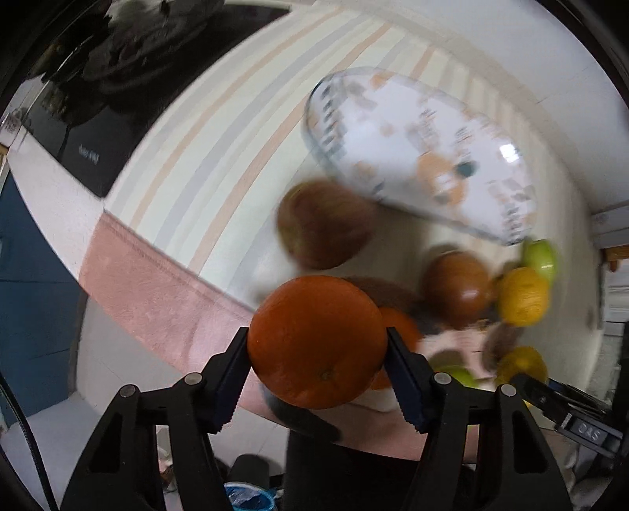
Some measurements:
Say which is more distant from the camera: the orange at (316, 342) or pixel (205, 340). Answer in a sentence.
Of the orange at (316, 342) and pixel (205, 340), the more distant from the viewpoint is pixel (205, 340).
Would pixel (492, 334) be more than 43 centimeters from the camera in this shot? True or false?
False
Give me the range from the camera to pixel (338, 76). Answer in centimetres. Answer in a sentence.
Pixel (338, 76) sits 18.7 centimeters from the camera.
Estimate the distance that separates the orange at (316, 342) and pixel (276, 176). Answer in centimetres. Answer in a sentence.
The orange at (316, 342) and pixel (276, 176) are 16.0 centimeters apart.
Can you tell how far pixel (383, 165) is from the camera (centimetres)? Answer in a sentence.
Pixel (383, 165) is at a depth of 20.3 centimeters.
